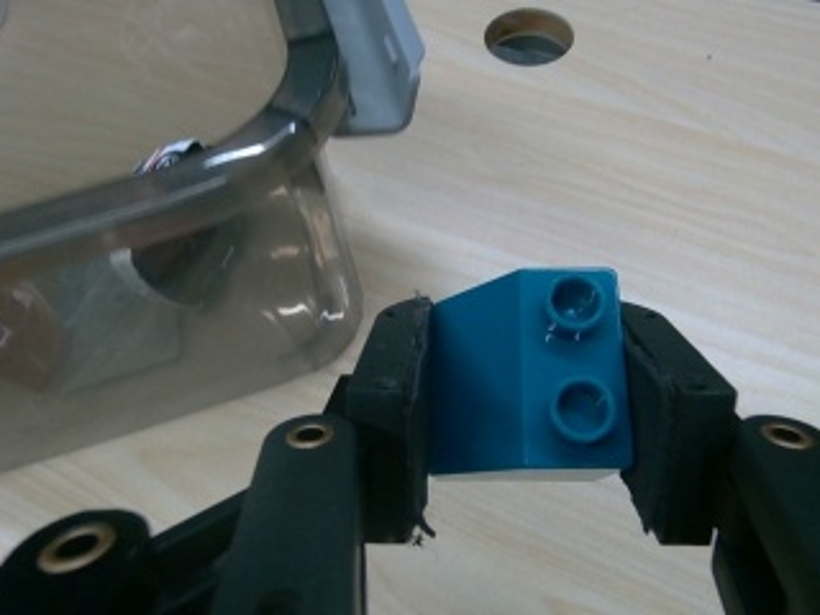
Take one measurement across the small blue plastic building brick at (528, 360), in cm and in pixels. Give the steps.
Physical span ≈ 2.9 cm
Endpoints: (527, 270), (530, 470)
Span in the image = √((530 − 527)² + (470 − 270)²) = 200 px
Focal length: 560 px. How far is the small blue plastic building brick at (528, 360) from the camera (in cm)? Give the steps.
Distance from the camera = focal length × physical span ÷ span in the image = 560 × 2.9 ÷ 200 = 8.1 cm
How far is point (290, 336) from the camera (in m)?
0.229
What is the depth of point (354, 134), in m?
0.150
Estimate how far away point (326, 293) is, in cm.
23.7
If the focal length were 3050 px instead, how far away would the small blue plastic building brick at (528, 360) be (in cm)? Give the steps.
Distance from the camera = focal length × physical span ÷ span in the image = 3050 × 2.9 ÷ 200 = 44.2 cm
